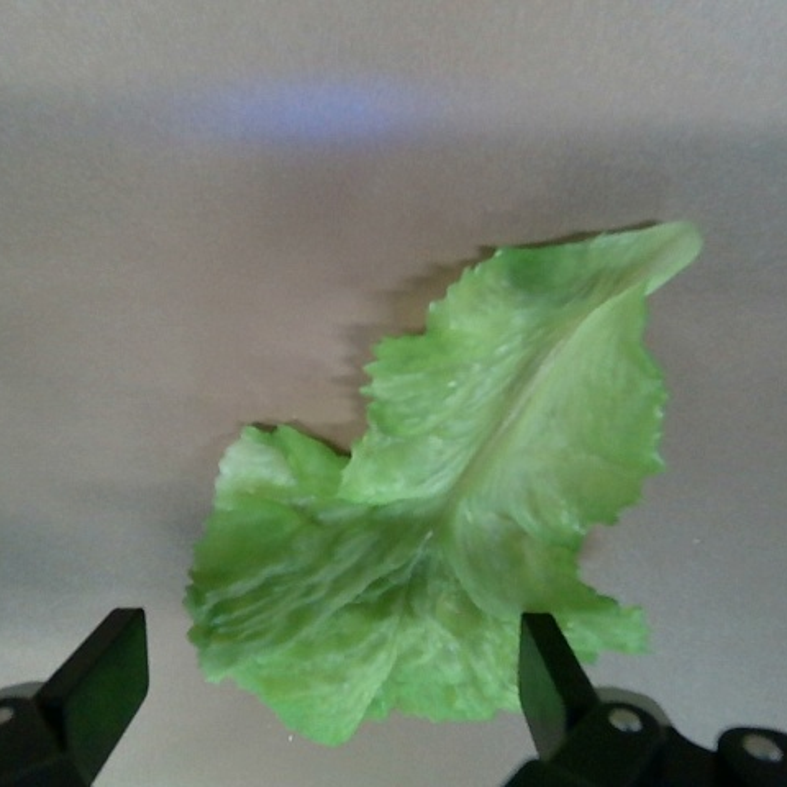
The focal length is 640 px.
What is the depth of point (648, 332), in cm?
14.3
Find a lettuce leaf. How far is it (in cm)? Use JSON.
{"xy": [361, 589], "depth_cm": 15.3}
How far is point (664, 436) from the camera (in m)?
0.156
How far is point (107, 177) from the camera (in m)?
0.127
